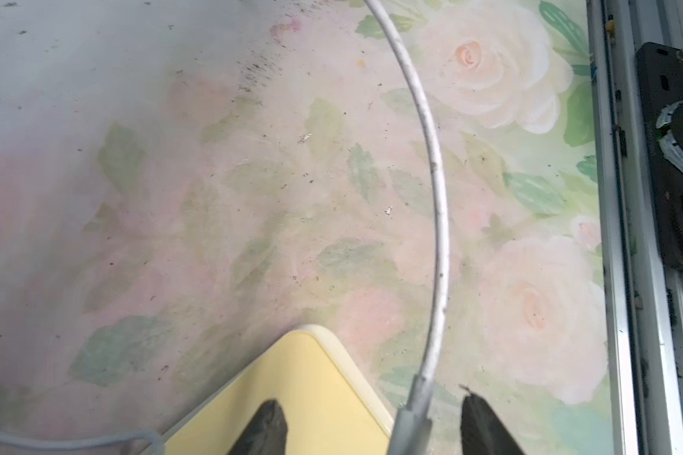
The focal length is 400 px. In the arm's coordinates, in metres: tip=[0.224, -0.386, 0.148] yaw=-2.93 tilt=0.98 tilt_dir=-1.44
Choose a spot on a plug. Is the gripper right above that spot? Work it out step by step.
Plug: at (406, 443)
Spot straight below the gripper: (347, 406)
Gap right in the image ≈ 0.008 m
Gap up in the image ≈ -0.008 m
Image right, in the arm's axes = (cos(yaw), sin(yaw)) = (cos(-2.93), sin(-2.93)) = (-0.978, -0.210)
Image up, in the arm's axes = (-sin(yaw), cos(yaw)) = (0.210, -0.978)
Move = gap right · image right + gap up · image up = 0.008 · (-0.978, -0.210) + (-0.008) · (0.210, -0.978) = (-0.010, 0.006) m
Goal = tip + move = (0.224, -0.386) + (-0.010, 0.006) = (0.214, -0.380) m
Length of the move = √((-0.010)² + 0.006²) = 0.012 m
Lined up (within 0.02 m)? 0.012 < 0.02, so yes
